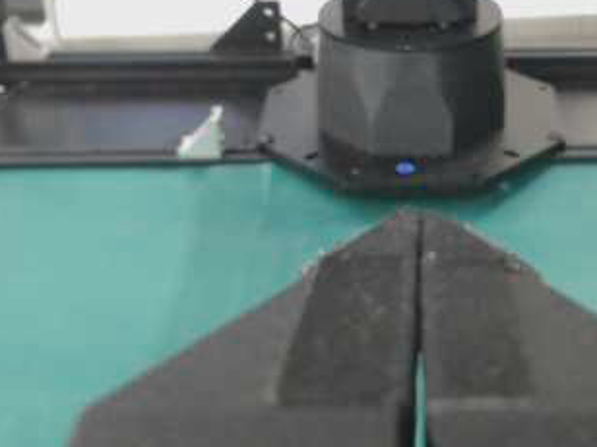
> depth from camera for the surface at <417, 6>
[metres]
0.68 metres
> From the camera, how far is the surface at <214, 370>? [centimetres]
10 centimetres
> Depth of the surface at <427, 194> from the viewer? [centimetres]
71 centimetres
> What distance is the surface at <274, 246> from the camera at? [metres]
0.68 metres
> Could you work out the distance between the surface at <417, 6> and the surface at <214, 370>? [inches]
23 inches
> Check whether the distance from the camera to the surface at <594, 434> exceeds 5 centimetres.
yes
